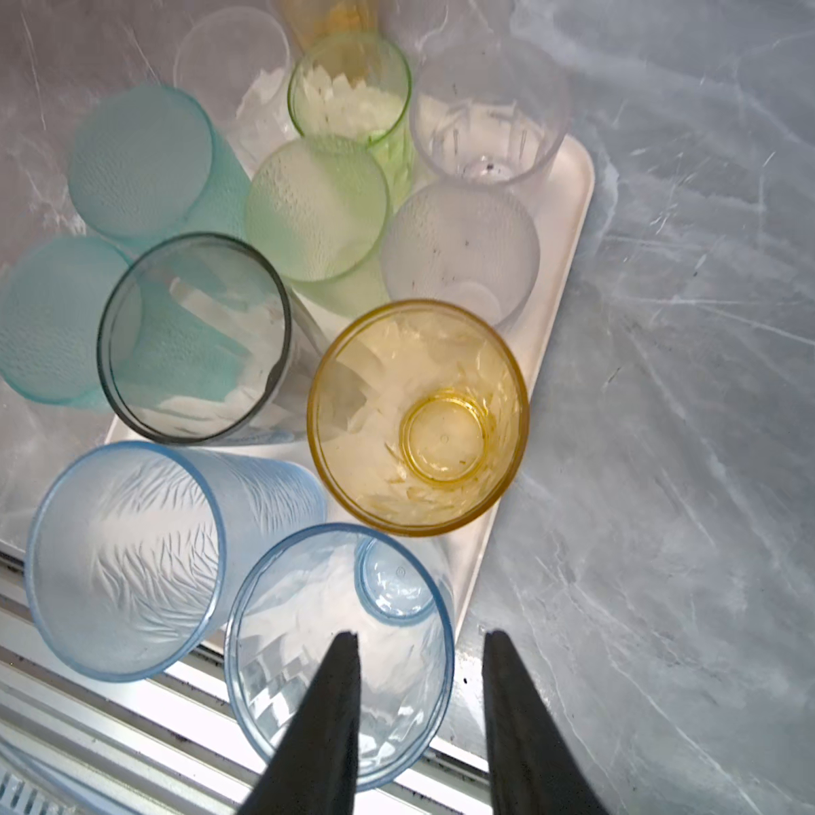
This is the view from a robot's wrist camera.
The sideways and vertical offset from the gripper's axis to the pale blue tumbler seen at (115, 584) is 0.141 meters left and 0.079 meters down.
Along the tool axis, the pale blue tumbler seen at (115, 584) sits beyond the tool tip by 0.090 meters.
